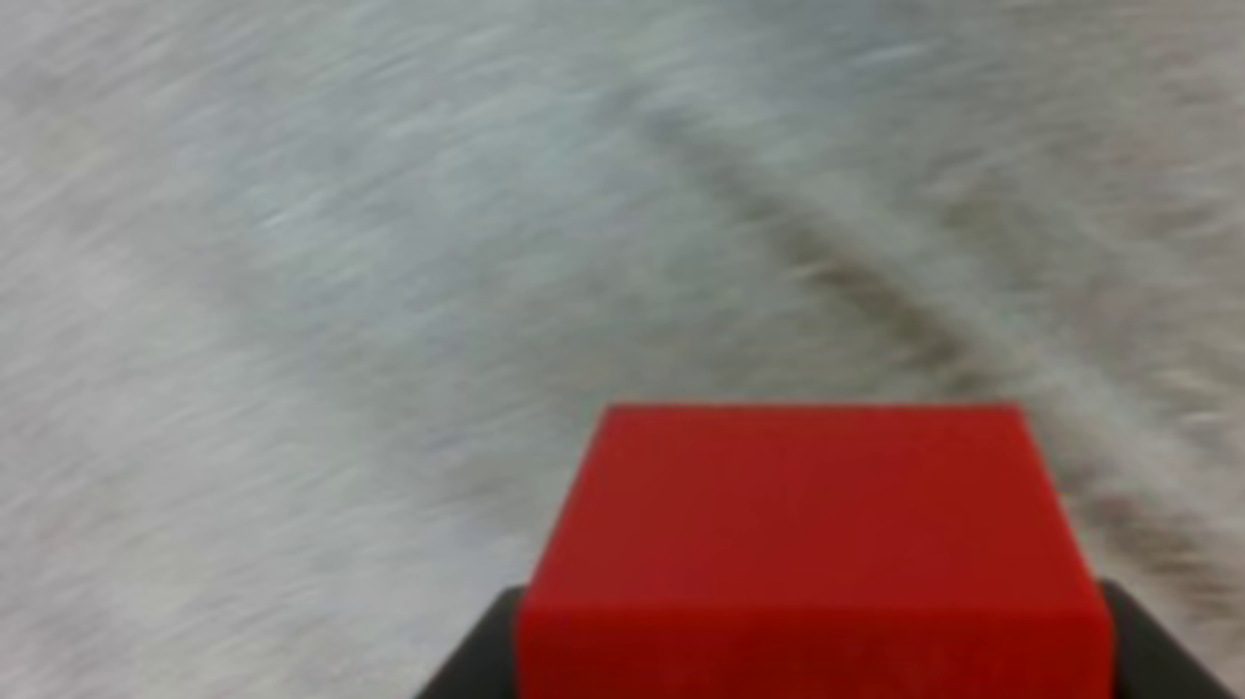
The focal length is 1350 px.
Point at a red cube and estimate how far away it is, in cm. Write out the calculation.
Pixel: (814, 588)
Opposite edges: (522, 608), (1105, 608)
Span in the image = 1105 - 522 = 583 px
Physical span: about 3.9 cm
Depth = focal length * physical span / span in the image = 1350 * 3.9 / 583 = 9.0 cm
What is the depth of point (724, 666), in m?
0.09
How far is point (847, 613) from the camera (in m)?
0.09
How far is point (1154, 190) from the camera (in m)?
0.24
